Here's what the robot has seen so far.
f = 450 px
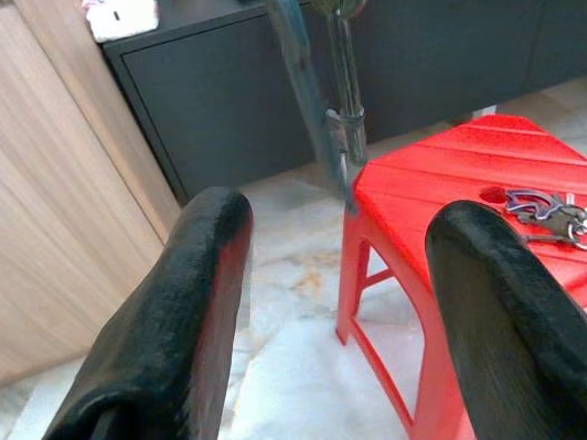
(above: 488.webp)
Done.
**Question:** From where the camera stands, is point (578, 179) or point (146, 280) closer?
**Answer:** point (146, 280)

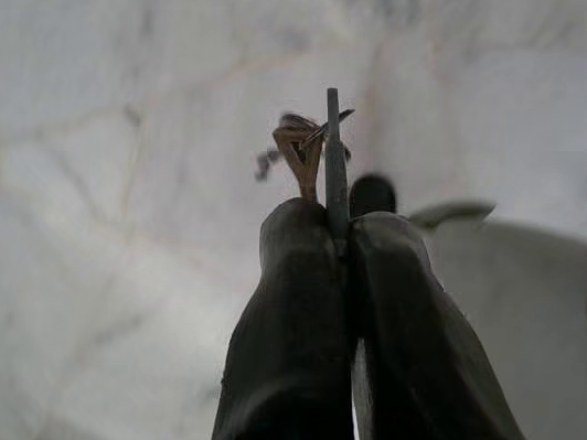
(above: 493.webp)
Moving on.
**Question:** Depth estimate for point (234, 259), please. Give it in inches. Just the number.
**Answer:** 26.3

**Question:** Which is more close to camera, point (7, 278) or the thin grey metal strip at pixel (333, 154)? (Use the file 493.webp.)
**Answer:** thin grey metal strip at pixel (333, 154)

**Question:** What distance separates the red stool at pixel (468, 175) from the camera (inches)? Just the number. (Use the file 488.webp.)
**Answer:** 21.1

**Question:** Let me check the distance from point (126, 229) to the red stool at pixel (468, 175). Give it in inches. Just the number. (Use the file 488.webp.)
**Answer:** 19.8

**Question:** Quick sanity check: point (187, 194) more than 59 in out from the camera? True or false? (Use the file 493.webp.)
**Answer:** False.

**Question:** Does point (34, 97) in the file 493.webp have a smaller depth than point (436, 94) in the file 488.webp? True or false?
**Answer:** True.

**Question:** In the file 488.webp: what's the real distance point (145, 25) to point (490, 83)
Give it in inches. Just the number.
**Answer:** 27.1

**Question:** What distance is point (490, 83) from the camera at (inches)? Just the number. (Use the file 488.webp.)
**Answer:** 36.3

